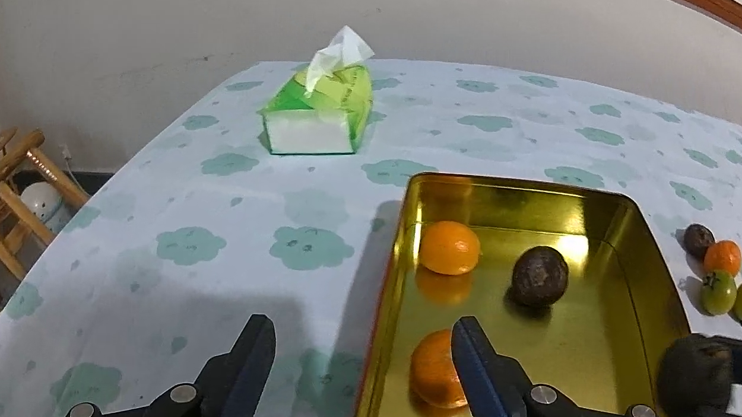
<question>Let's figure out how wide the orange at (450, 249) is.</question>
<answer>My estimate is 4.0 centimetres.</answer>
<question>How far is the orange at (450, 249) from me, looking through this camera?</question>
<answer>22.8 centimetres from the camera.</answer>
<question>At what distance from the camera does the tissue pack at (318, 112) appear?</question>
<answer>The tissue pack at (318, 112) sits about 34.6 centimetres away.</answer>
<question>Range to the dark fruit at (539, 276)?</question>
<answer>Depth: 20.8 centimetres.</answer>
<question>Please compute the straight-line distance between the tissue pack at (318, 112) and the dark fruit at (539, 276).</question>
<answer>Around 25.1 centimetres, point to point.</answer>
